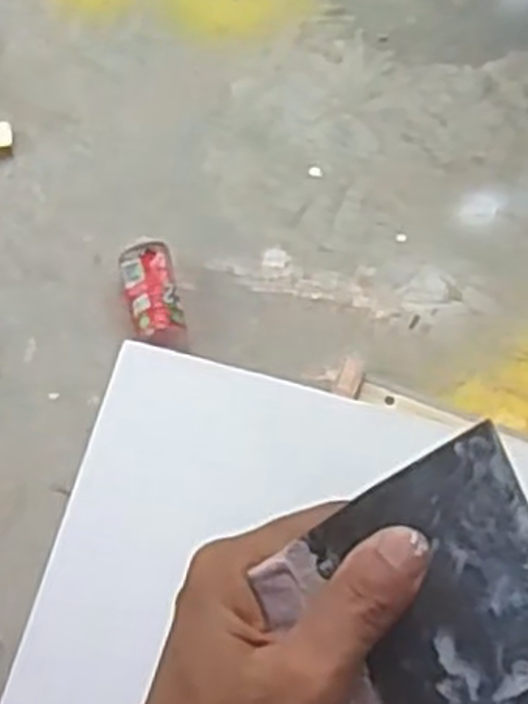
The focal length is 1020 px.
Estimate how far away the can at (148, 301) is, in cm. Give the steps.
Opposite edges: (147, 239), (170, 349)
Actual size ≈ 11.2 cm
Size in the image = √((170 − 147)² + (349 − 239)²) = 112 px
Depth = focal length × actual size ÷ size in the image = 1020 × 11.2 ÷ 112 = 102.0 cm
